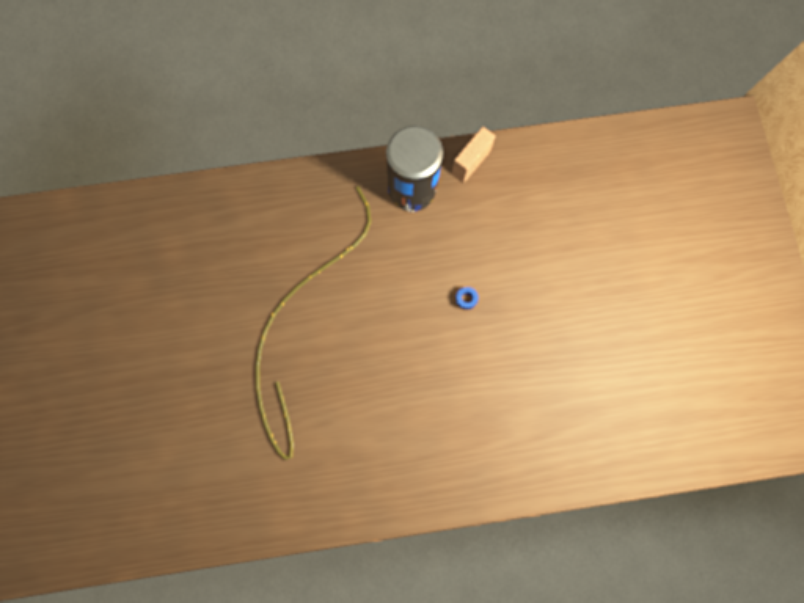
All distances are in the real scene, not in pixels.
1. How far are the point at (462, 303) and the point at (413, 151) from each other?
20 centimetres.
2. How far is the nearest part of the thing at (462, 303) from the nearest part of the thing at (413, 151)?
12 centimetres.
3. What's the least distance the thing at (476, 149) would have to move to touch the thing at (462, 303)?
15 centimetres.
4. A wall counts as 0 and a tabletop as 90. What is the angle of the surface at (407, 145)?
90°.
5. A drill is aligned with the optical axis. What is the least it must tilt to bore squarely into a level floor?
11°.
